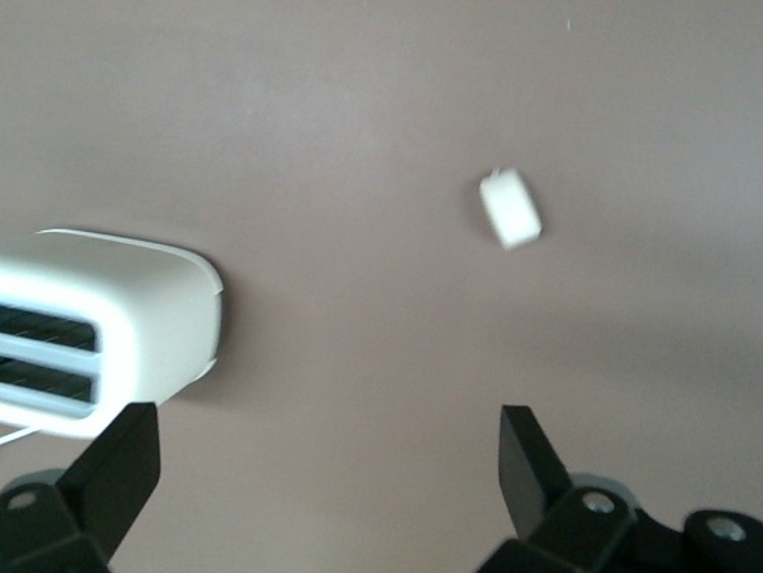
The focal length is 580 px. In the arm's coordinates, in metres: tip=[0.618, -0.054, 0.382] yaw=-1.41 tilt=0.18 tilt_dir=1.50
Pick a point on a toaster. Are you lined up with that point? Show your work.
Toaster: at (54, 331)
Where the gripper would land: (428, 266)
Gap right in the picture ~ -0.293 m
Gap up in the picture ~ -0.037 m
Picture right, in the arm's axes = (cos(yaw), sin(yaw)) = (cos(-1.41), sin(-1.41)) = (0.160, -0.987)
Picture up, in the arm's axes = (-sin(yaw), cos(yaw)) = (0.987, 0.160)
Move = gap right * picture right + gap up * picture up = -0.293 * (0.160, -0.987) + (-0.037) * (0.987, 0.160) = (-0.083, 0.283) m
Goal = tip + move = (0.618, -0.054) + (-0.083, 0.283) = (0.535, 0.229) m
Distance to move = sqrt((-0.083)**2 + 0.283**2) = 0.295 m
Lined up (within 0.02 m)? 0.295 >= 0.02, so no
